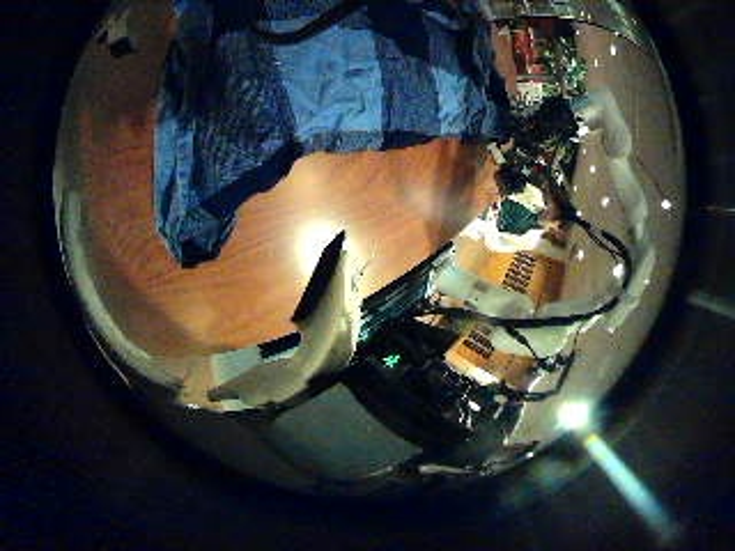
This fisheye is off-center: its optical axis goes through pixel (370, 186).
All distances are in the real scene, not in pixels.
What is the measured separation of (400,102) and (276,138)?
10.8cm

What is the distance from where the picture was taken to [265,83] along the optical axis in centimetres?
7.4

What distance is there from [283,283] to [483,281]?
0.508 m

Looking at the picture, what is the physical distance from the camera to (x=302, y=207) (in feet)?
0.456

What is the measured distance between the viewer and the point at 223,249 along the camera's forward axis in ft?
0.341

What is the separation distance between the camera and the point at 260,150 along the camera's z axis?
0.275 ft

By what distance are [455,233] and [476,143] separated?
0.204 meters

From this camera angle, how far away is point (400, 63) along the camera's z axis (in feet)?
0.435

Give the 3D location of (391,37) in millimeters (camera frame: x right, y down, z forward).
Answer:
(19, -128, 120)

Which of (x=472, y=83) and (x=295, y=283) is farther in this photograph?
(x=472, y=83)

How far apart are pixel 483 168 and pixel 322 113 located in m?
0.430

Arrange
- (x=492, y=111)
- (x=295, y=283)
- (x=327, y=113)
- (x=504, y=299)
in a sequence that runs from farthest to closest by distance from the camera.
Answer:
1. (x=504, y=299)
2. (x=492, y=111)
3. (x=295, y=283)
4. (x=327, y=113)

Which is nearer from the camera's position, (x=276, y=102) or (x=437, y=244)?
(x=276, y=102)

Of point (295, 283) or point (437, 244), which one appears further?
point (437, 244)

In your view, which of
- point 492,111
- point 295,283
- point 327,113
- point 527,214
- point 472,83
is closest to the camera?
point 327,113

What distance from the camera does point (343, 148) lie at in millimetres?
124

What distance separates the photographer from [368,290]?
0.729 feet

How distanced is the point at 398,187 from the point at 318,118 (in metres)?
0.134

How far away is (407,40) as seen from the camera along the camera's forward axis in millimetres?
131

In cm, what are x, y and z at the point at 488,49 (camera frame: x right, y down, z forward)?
(21.2, -24.6, 21.7)

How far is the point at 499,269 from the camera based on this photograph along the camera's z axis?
3.861 metres

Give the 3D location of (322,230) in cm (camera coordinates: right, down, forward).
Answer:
(-4.4, 4.2, 15.7)

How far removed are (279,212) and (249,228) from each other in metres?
0.027
